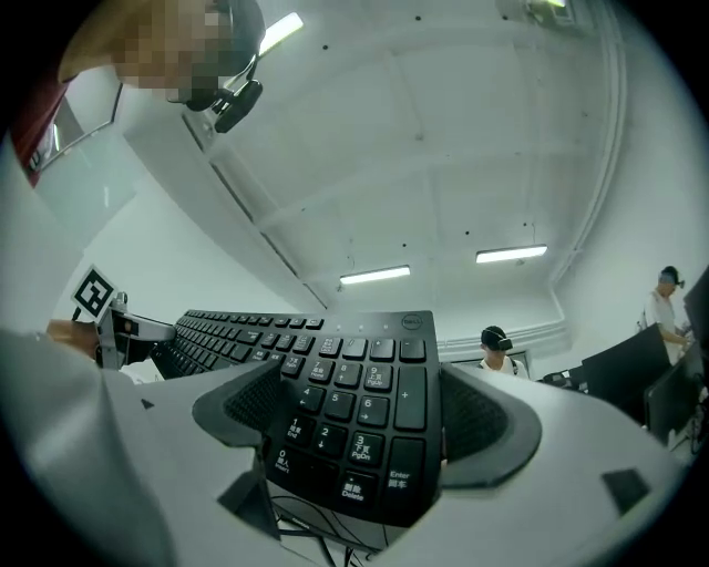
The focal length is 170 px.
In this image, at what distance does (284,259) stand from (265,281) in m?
0.775

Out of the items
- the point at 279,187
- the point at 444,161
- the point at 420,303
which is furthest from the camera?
the point at 420,303

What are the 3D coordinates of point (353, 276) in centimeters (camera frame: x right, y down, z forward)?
(-3.8, -9.6, 279.4)

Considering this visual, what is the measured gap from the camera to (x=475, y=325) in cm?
275.5

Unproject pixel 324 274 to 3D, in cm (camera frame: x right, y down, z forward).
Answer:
(-69.0, -17.0, 354.1)

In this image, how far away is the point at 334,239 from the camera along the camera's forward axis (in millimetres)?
3040

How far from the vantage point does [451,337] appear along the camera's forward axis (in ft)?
9.416

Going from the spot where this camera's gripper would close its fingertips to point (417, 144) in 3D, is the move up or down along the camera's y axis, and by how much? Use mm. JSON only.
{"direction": "up", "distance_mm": 1726}

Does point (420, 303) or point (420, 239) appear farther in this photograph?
point (420, 303)

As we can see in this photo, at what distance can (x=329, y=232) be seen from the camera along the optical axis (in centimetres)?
291.6

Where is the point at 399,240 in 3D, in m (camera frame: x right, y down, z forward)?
(0.755, -0.721, 2.831)

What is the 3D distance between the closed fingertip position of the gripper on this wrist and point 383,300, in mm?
3946

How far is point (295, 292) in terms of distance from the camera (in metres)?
3.570

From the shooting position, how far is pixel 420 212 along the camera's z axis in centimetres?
236.2

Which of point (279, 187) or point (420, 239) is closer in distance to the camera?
point (279, 187)

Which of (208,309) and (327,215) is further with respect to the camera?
(327,215)

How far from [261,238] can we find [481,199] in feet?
12.315

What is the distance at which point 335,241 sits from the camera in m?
3.074

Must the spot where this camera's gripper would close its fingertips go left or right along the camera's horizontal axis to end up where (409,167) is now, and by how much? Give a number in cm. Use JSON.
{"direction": "right", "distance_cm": 65.5}

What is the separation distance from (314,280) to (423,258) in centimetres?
235.0

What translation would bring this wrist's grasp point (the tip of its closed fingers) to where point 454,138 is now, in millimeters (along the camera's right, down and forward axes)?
(1193, -1778, 1363)

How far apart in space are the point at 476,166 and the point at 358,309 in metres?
3.687

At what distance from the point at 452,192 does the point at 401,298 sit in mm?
2448

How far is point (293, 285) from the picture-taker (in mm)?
3542

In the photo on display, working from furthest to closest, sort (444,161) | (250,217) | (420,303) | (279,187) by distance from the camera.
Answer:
1. (420,303)
2. (250,217)
3. (279,187)
4. (444,161)

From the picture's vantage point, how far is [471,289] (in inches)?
122.74

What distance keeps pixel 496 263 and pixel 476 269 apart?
0.410 meters
